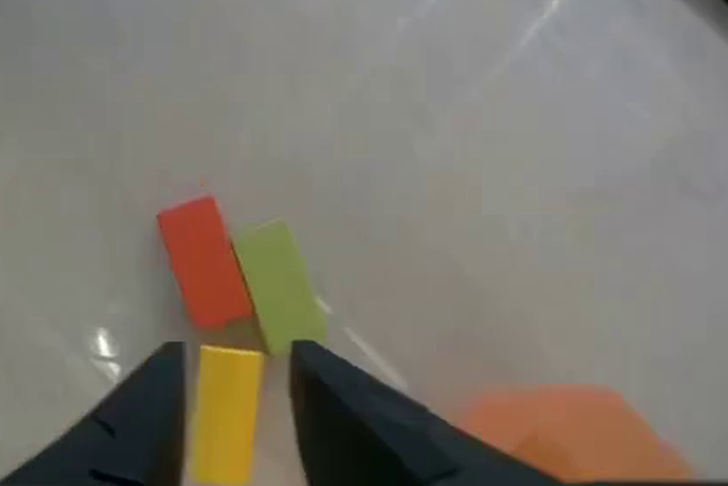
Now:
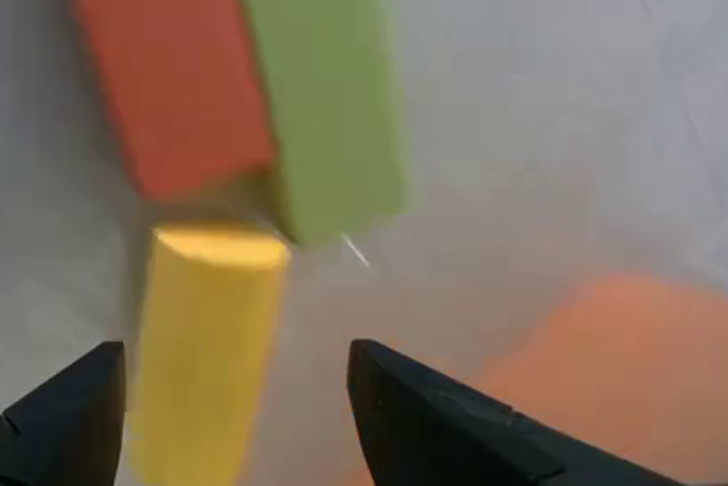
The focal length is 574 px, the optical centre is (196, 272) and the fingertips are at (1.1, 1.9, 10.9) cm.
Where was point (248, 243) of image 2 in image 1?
[245, 352]
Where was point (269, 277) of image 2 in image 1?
[252, 359]
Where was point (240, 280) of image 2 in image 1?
[236, 359]
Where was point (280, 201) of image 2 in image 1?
[261, 335]
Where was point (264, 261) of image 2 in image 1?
[250, 353]
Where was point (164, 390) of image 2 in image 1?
[206, 429]
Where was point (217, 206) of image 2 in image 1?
[235, 341]
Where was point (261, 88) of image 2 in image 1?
[246, 284]
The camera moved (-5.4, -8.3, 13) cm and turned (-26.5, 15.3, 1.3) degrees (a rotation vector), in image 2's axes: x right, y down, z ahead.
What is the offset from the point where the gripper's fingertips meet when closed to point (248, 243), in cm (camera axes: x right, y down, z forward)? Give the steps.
Same point in image 1: (245, 352)
Lens distortion: small
Without the rotation = (245, 352) rotated by (26.5, -15.3, -1.3) degrees = (85, 77)
Shift in y = 77 - 243 = -166 px
Pixels from centre = 77 - 272 = -195 px
Depth = (focal length * move down - pixels from centre * move ahead) / shift = (574 * (-8.3) - (-195) * 13) / (-166) = (-4764.2 - (-2535)) / (-166) = -2229.2 / (-166) = 13.4 cm
Right of the camera = (x - centre x) * depth / focal length = (248 - 196) * 13.4 / 574 = 1.2 cm
Down from the camera = (y - centre y) * depth / focal length = (243 - 272) * 13.4 / 574 = -0.7 cm
From the fingertips = (right, down, depth) - fingertips = (1.2, -0.7, 13.4) - (1.1, 1.9, 10.9) = (0.1, -2.6, 2.5) cm
Would the fingertips close on that exact spot? no
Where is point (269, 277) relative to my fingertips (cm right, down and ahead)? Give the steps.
Same point in image 1: (252, 359)
Lens distortion: small
Without the rotation = (252, 359) rotated by (26.5, -15.3, -1.3) degrees = (93, 85)
Shift in y = 85 - 277 = -192 px
Pixels from centre = 85 - 272 = -187 px
Depth = (focal length * move down - pixels from centre * move ahead) / shift = (574 * (-8.3) - (-187) * 13) / (-192) = (-4764.2 - (-2431)) / (-192) = -2333.2 / (-192) = 12.2 cm
Right of the camera = (x - centre x) * depth / focal length = (269 - 196) * 12.2 / 574 = 1.6 cm
Down from the camera = (y - centre y) * depth / focal length = (277 - 272) * 12.2 / 574 = 0.1 cm
From the fingertips = (right, down, depth) - fingertips = (1.6, 0.1, 12.2) - (1.1, 1.9, 10.9) = (0.5, -1.8, 1.3) cm
Would the fingertips close on that exact spot? no
